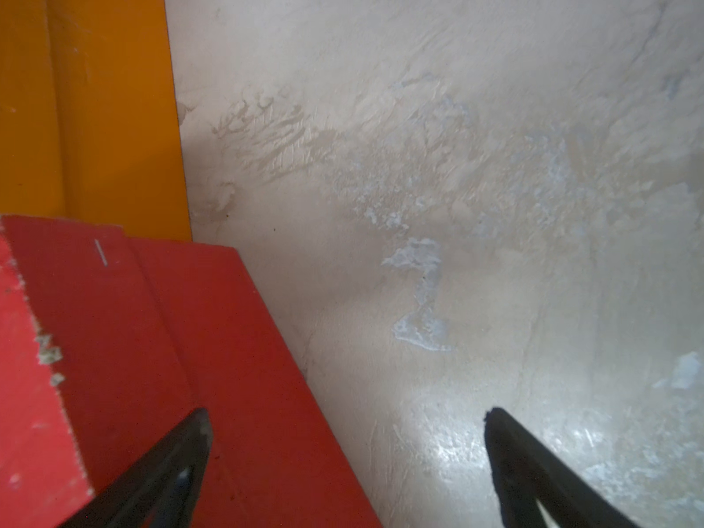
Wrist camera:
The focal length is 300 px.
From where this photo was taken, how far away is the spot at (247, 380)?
That's 14.9 centimetres.
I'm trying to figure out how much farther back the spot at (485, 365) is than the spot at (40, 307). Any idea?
7.2 centimetres.
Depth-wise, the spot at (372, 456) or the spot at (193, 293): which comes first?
Closer: the spot at (193, 293)
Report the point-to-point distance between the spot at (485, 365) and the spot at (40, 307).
roughly 18.2 centimetres
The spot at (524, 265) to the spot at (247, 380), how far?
~15.1 centimetres
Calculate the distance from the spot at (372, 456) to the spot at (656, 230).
approx 17.9 centimetres
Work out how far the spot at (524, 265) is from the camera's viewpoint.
Close to 15.3 centimetres.
